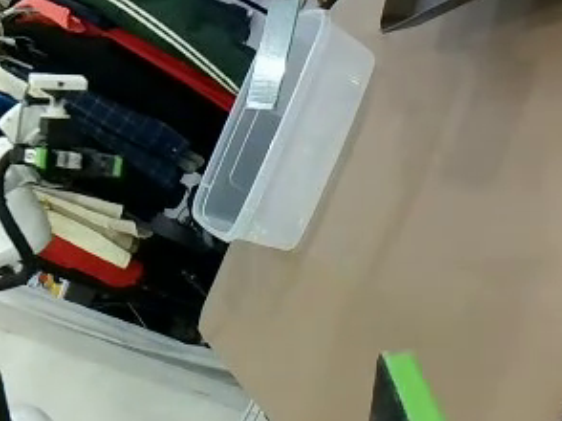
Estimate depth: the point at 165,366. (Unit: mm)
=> 2121
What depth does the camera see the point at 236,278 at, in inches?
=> 41.3
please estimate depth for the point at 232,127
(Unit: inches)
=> 41.0
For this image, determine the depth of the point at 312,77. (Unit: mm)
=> 851
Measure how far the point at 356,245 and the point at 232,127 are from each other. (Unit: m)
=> 0.337
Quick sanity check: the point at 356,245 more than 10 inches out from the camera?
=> yes
